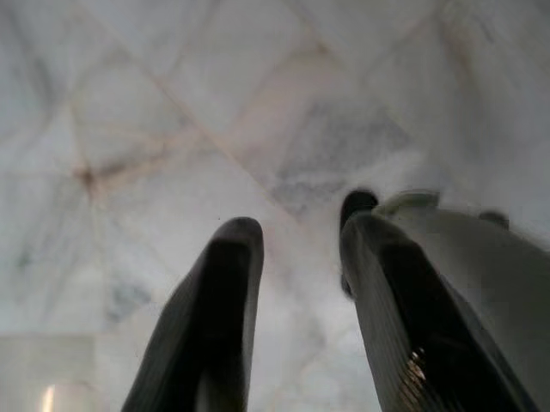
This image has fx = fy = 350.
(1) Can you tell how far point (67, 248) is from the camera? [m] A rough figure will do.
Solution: roughly 0.70 m
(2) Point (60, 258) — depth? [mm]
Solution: roughly 703 mm
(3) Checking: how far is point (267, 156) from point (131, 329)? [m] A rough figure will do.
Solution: roughly 0.45 m
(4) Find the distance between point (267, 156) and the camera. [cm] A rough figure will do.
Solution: roughly 64 cm
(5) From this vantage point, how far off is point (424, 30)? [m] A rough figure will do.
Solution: roughly 0.61 m
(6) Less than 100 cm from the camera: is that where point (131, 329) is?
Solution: yes
